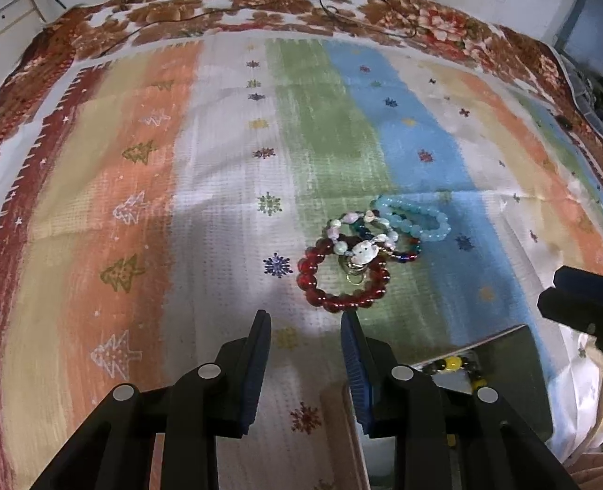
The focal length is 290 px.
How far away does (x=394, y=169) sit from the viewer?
296 millimetres

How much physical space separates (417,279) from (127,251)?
0.251 meters

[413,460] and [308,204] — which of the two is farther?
[308,204]

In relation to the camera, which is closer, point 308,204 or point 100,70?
point 308,204

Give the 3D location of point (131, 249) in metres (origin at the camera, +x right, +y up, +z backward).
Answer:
(-0.144, -0.004, -0.215)

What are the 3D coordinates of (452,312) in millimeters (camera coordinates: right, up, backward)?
(132, -59, -224)

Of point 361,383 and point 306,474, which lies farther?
point 306,474

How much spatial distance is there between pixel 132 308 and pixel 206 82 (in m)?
0.318

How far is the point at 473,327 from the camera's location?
0.218 m

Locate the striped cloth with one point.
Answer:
(229, 173)

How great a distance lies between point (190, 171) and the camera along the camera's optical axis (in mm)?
259

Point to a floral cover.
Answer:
[253, 0]

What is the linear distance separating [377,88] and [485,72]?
0.502 metres

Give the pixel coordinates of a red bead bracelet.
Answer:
(342,279)

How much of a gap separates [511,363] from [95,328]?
0.318m

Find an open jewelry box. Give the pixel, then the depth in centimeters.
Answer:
(515,361), 15.7 centimeters

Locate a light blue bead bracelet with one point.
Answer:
[415, 218]

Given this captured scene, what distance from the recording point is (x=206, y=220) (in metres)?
0.237

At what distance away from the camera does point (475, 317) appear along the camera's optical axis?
0.732ft

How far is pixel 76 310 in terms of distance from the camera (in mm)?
179

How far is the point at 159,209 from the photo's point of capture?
237mm

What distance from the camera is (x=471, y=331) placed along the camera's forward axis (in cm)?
21.7
